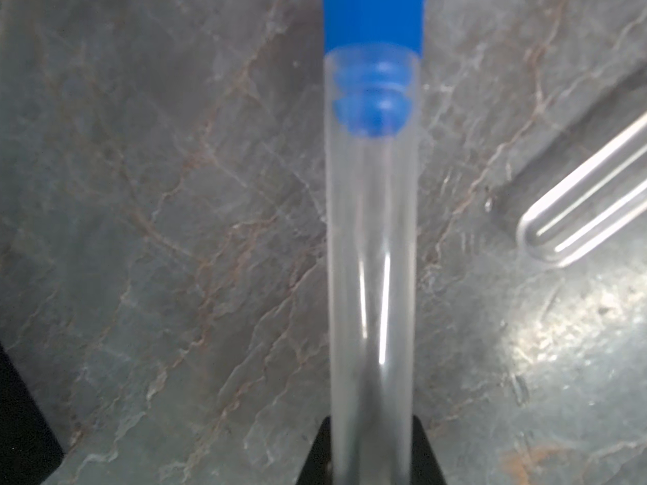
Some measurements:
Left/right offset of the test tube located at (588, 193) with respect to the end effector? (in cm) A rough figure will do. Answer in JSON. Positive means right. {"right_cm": 5}
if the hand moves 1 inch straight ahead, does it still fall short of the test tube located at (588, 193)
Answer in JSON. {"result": false}
